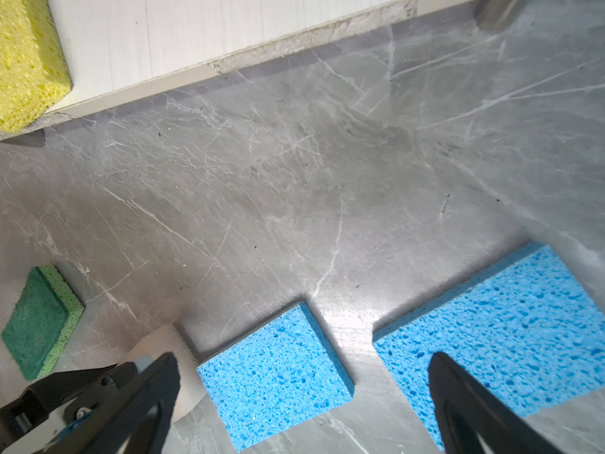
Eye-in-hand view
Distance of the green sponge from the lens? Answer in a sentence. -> The range from the camera to the green sponge is 28.7 cm.
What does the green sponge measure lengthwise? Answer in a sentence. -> At its longest, the green sponge measures roughly 12.2 cm.
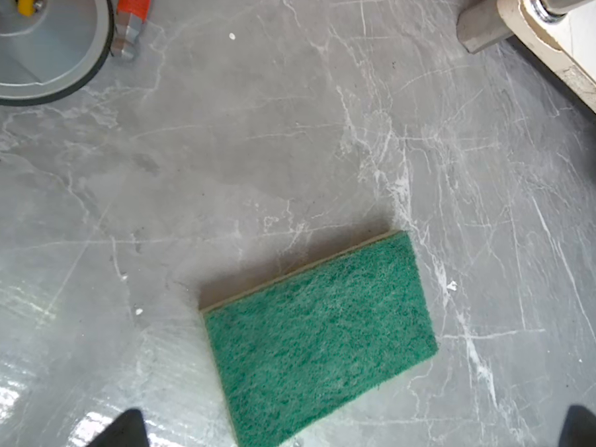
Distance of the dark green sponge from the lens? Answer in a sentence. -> The range from the camera to the dark green sponge is 21.9 cm.
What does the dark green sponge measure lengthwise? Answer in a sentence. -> At its longest, the dark green sponge measures roughly 11.2 cm.
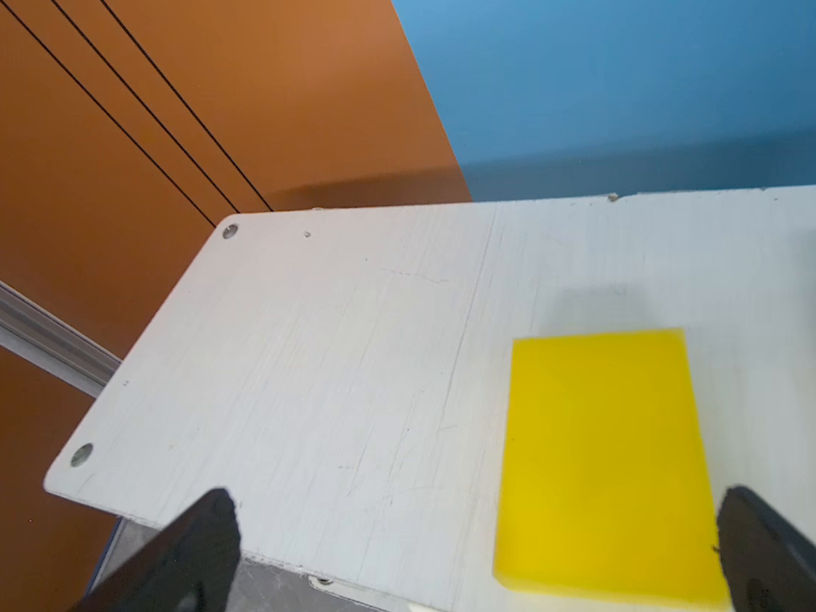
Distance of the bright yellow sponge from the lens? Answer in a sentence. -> The range from the camera to the bright yellow sponge is 17.2 cm.
